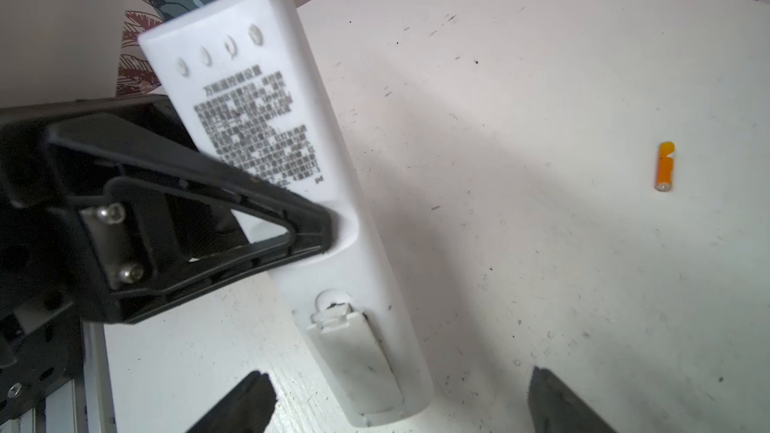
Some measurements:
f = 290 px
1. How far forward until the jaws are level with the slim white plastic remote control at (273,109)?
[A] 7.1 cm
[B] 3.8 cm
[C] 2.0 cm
[B]
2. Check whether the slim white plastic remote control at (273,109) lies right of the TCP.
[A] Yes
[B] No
[B]
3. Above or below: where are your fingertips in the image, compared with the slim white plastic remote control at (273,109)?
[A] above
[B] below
[B]
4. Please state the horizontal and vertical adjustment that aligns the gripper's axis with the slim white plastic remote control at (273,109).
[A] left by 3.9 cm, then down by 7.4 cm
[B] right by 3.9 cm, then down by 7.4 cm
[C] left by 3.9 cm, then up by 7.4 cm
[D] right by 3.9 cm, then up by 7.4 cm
[C]
